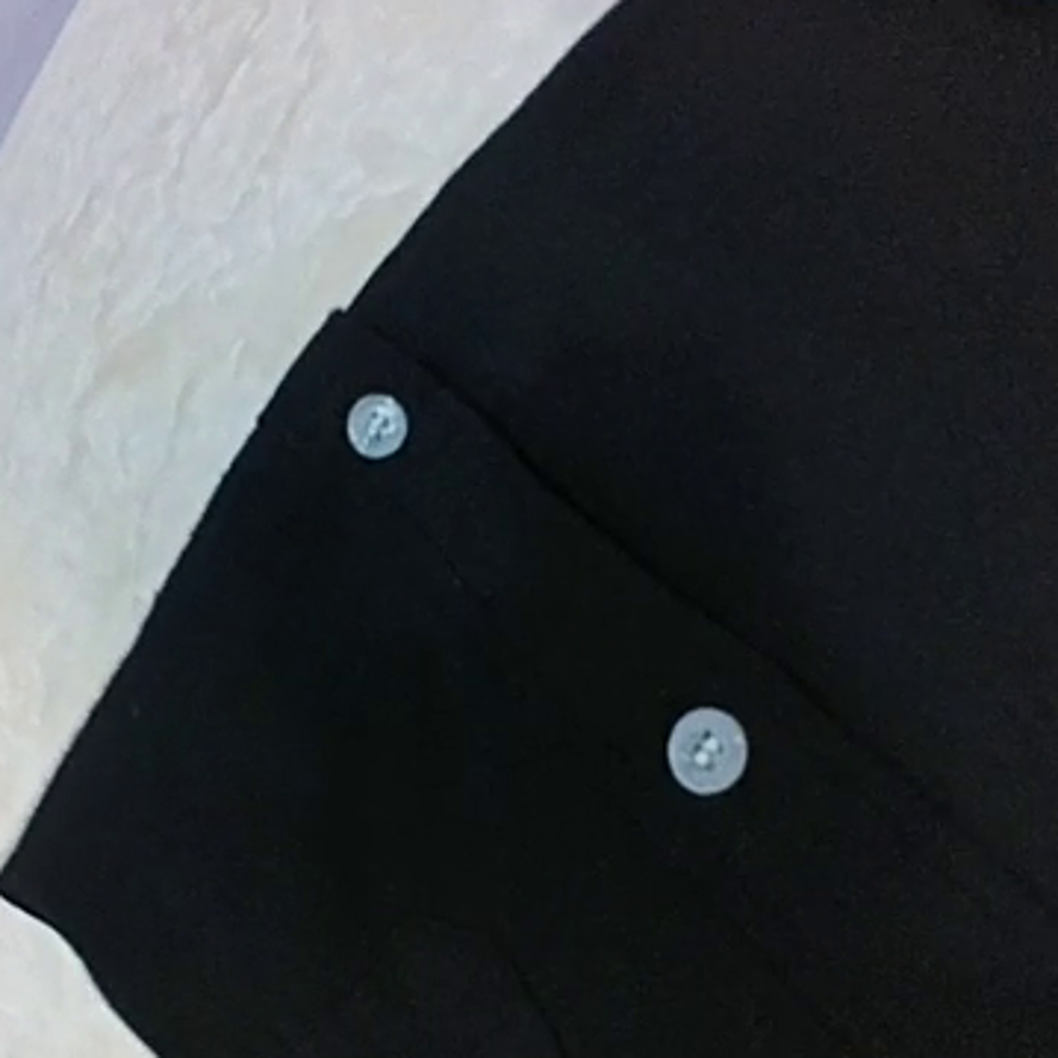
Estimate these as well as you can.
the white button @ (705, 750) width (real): 0.5 inches.
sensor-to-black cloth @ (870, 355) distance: 5.4 inches.
